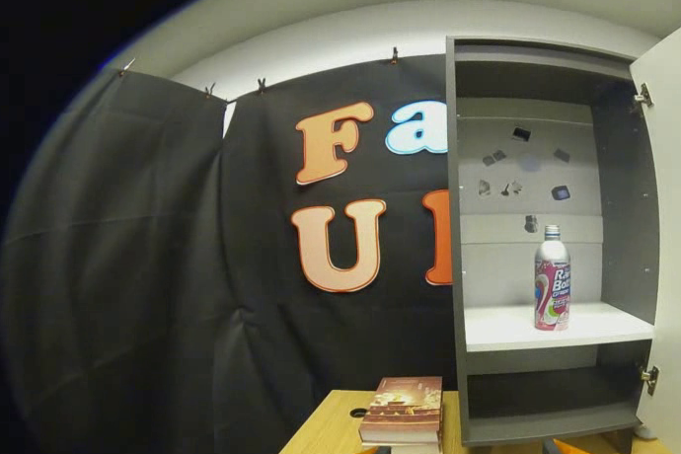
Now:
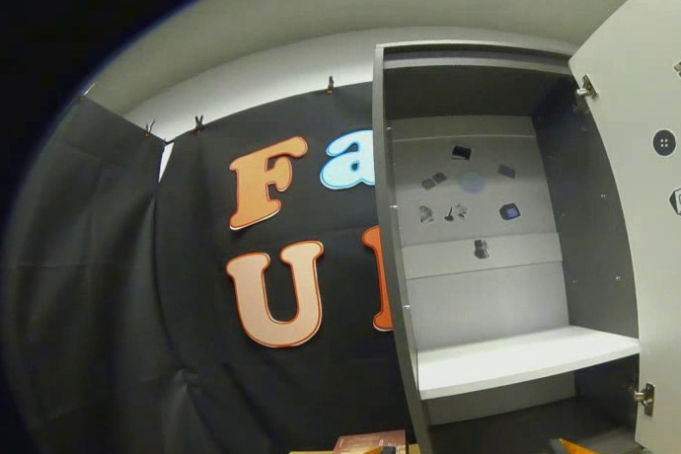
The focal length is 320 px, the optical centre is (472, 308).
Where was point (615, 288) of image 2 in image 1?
[643, 278]
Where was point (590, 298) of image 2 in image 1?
[622, 281]
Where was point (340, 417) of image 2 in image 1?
[387, 358]
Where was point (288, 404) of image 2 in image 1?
[338, 345]
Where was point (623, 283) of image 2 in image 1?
[650, 276]
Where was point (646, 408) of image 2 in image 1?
[650, 387]
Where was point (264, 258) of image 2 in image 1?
[328, 211]
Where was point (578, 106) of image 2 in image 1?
[634, 109]
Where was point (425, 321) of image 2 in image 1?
[474, 281]
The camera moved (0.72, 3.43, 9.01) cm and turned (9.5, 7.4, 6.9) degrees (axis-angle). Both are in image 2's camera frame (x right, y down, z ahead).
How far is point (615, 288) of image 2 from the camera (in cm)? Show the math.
In image 1: (643, 278)
Lens distortion: too large to triangulate
Estimated depth ≈ 52.9 cm
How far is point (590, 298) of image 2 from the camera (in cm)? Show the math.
In image 1: (622, 281)
Lens distortion: too large to triangulate
Estimated depth ≈ 61.8 cm
